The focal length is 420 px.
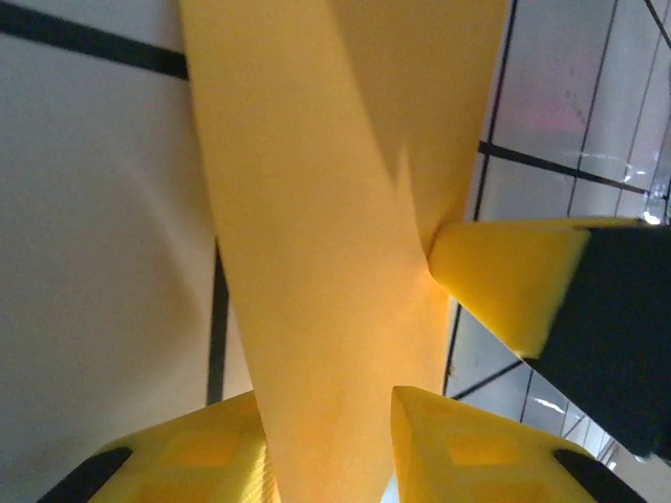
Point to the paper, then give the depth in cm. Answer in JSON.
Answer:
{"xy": [325, 210], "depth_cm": 9.7}

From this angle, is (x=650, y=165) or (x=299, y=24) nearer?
(x=299, y=24)

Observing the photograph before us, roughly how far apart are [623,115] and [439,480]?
10.82 inches

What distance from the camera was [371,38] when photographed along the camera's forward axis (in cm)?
9.6

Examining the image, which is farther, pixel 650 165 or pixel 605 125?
pixel 650 165

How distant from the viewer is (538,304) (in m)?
0.100

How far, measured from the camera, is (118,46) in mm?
62

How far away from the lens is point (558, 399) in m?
0.290

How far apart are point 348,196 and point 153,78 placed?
0.050 meters

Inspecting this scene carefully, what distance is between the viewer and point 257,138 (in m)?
0.081

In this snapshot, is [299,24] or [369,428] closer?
[299,24]

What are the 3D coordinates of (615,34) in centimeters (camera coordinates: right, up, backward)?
(14.3, 11.1, -20.8)

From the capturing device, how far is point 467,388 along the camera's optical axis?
0.177 metres

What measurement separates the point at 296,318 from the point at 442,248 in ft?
0.183

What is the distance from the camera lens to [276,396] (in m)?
0.087

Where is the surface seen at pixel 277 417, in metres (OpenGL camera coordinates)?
(-0.010, -0.030, -0.076)

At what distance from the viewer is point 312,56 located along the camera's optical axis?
8.5cm

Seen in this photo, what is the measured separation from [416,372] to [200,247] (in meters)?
0.091
